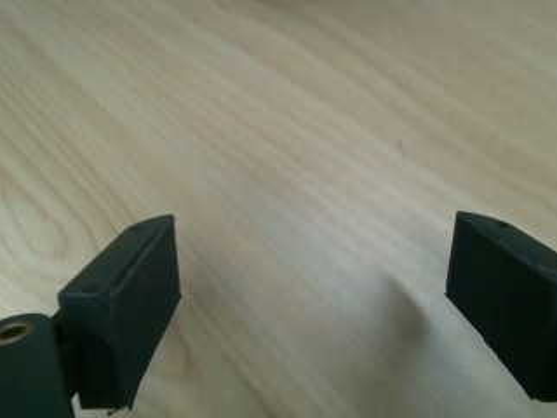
What's the camera's distance to point column 213, row 356?
(1) 17.5 centimetres
(2) 30.1 centimetres
(3) 10.2 centimetres
3
Can you tell how far point column 183, row 357 is from the camera?
(1) 18.8 centimetres
(2) 65.8 centimetres
(3) 35.2 centimetres
(4) 10.1 centimetres
4
In terms of distance to the camera, which is greater: point column 477, row 46 or point column 328, row 281?
(1) point column 328, row 281
(2) point column 477, row 46
2
If I'm looking through this camera, how far away is point column 448, row 201?
(1) 13.0 centimetres
(2) 36.5 centimetres
(3) 21.7 centimetres
1
Give me the depth of point column 321, row 74.
(1) 15.1 centimetres
(2) 8.4 centimetres
(3) 4.7 centimetres
1
Could you estimate how far point column 230, row 335 is from the camera?
(1) 10.4 centimetres
(2) 5.2 centimetres
1
How much distance lies between point column 183, row 357 and point column 230, row 335, point to point?
1.3 centimetres
